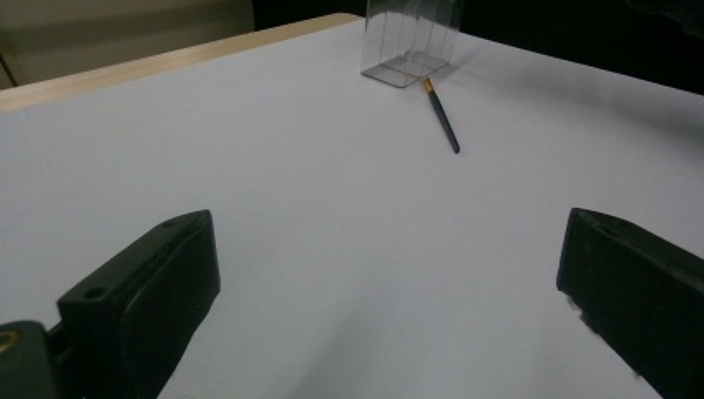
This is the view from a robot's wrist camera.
> Camera-to-table @ (407, 165) range?
11.2 inches
> Would you say the container @ (410, 42) is behind the surface at (508, 30), depth-wise, from the camera's view? Write 1 for yes and 0 for no.
0
> How far is the container @ (410, 42) located from the table @ (407, 165)?
6.1 inches
> Give me the range from the camera to the surface at (324, 301).
7.2 inches
> Taking depth into account, what's the distance between the surface at (107, 192) and the surface at (508, 30)?
28.3 inches
> the depth at the surface at (334, 178)?
10.3 inches
